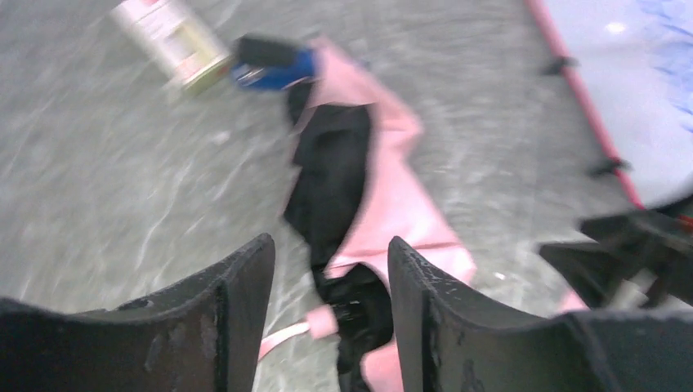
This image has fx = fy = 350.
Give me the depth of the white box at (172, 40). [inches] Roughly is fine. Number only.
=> 14
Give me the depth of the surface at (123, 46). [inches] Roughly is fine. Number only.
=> 15
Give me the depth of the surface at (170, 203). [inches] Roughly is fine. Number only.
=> 15
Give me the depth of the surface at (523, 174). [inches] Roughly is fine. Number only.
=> 18
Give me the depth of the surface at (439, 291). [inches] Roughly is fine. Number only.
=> 3
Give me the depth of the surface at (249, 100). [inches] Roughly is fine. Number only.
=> 16
